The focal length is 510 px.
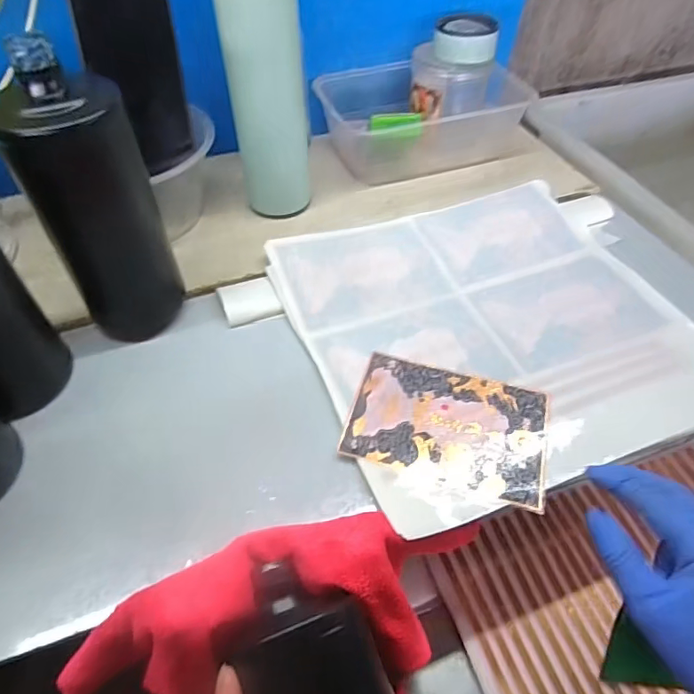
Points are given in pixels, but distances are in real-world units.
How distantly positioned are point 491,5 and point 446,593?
61.6 cm

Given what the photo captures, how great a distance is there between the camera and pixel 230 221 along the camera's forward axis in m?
0.498

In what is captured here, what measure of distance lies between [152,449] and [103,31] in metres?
0.341

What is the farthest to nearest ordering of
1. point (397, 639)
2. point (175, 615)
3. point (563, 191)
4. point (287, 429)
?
point (563, 191)
point (287, 429)
point (397, 639)
point (175, 615)

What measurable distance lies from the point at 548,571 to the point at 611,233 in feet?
1.055

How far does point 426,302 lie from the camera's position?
17.20 inches

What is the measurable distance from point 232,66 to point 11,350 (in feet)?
0.905

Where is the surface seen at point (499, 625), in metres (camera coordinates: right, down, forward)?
(0.115, 0.210, 0.375)

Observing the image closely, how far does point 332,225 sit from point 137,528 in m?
0.332

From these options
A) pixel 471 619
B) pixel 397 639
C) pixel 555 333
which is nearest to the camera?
pixel 397 639

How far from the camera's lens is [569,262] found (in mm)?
473

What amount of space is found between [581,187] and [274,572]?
19.26 inches

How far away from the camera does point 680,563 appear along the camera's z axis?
0.258 metres

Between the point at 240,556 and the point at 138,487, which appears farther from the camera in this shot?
the point at 138,487

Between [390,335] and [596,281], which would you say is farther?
[596,281]

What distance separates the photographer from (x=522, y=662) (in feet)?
1.181

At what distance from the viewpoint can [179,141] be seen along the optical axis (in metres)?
0.455

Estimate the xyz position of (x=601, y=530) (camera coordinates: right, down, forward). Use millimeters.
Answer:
(144, 104, 284)

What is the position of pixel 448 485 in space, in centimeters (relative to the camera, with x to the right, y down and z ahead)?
(6.6, 9.1, 32.7)

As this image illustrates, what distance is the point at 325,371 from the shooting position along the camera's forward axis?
0.385 meters

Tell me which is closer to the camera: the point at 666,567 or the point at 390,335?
the point at 666,567

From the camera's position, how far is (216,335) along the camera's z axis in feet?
1.481

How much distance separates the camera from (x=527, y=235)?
490mm
